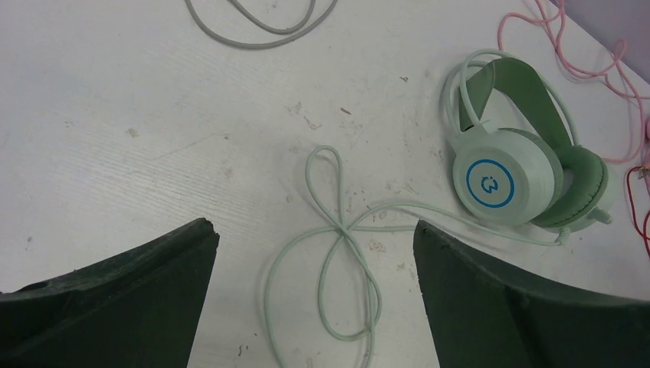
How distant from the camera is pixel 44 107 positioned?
23.7cm

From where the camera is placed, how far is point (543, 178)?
0.989 feet

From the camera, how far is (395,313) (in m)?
0.33

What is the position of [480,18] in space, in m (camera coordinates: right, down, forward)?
(0.218, -0.235, 0.454)

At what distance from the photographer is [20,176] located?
0.739 feet

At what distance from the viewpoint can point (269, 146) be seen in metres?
0.30

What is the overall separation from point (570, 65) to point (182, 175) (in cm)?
59.5

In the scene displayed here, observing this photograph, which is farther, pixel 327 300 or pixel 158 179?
pixel 327 300

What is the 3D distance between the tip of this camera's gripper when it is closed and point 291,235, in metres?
0.15

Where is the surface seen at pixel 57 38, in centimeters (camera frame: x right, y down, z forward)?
(-20.0, -11.2, 24.6)

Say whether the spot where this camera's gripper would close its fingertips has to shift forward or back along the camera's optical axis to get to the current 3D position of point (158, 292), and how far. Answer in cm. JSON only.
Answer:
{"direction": "back", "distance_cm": 5.1}

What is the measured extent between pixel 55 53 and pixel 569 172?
491 millimetres

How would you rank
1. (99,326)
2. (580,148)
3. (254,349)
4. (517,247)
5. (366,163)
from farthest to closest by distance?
(517,247), (580,148), (366,163), (254,349), (99,326)

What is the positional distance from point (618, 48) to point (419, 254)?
0.71 meters

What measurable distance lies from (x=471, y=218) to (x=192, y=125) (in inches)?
12.44

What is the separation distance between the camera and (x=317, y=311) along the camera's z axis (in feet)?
0.97

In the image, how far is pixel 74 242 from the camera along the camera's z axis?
0.23m

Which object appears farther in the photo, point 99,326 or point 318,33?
point 318,33

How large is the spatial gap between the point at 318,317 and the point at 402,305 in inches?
3.58

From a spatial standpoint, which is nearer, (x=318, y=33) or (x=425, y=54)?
(x=318, y=33)

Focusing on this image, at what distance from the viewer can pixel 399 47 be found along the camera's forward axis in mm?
385

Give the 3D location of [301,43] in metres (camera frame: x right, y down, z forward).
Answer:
(-0.022, -0.145, 0.332)

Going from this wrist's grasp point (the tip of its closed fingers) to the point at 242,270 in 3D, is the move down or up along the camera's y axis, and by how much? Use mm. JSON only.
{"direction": "down", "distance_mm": 51}

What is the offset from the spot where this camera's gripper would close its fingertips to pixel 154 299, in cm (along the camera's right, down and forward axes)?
(-4.4, 1.6, -5.3)

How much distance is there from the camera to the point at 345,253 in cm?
31.6

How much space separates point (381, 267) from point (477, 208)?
4.99 inches

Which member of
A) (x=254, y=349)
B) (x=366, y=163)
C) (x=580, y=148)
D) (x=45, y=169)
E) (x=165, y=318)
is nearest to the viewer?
(x=165, y=318)
